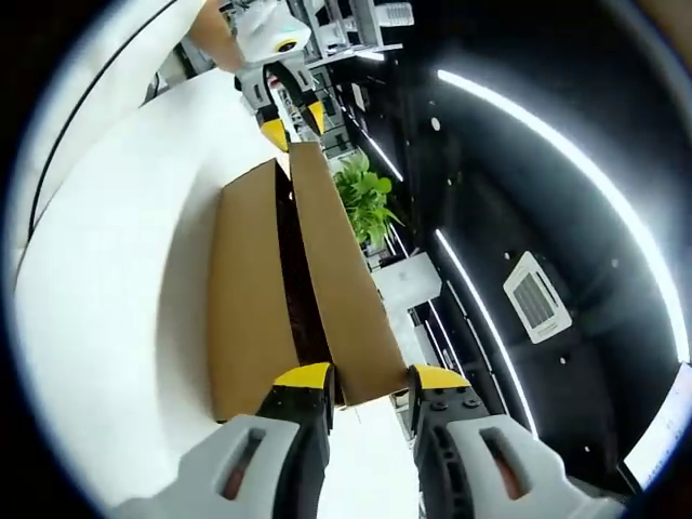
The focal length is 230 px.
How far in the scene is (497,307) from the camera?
3.107 meters

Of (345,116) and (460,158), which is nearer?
(460,158)

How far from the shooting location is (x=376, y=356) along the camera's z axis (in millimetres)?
121

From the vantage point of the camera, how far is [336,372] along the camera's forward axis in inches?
4.60

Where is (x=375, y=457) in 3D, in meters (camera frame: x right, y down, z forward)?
(0.027, 0.450, 0.384)

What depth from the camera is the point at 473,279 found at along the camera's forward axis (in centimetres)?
364.6

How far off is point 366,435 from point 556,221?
91.69 inches

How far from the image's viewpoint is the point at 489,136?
1.994 meters

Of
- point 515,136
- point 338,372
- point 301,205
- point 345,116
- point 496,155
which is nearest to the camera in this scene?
point 338,372

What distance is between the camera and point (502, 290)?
288.4 cm

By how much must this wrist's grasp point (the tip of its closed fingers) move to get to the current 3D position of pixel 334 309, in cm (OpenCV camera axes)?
(-3.0, -2.7, 1.2)

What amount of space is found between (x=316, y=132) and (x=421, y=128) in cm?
376.3

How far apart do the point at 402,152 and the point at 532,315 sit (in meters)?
3.798

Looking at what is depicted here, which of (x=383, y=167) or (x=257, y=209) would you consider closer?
(x=257, y=209)

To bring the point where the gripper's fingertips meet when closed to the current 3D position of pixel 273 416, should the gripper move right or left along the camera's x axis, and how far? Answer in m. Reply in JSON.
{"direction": "left", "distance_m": 0.043}

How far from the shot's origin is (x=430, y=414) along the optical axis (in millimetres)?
66

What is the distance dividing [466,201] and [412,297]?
8.736 ft

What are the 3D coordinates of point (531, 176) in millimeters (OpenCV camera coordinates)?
(1664, -869, 1691)

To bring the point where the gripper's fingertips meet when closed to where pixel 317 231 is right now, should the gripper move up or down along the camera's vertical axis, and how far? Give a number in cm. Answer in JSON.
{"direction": "up", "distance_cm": 8.1}

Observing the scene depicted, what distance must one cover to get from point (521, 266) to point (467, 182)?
55.02 inches

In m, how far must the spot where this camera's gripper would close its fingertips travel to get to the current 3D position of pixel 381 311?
0.028

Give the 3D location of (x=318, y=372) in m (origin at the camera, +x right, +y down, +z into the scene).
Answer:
(-0.022, 0.052, 0.098)

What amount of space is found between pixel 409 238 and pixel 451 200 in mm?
1834

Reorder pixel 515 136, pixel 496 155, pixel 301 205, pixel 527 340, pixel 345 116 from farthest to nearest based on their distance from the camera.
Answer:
pixel 345 116 > pixel 527 340 > pixel 496 155 > pixel 515 136 > pixel 301 205

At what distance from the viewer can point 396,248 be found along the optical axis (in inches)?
204.70

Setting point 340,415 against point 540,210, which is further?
point 540,210

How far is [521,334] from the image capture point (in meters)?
2.601
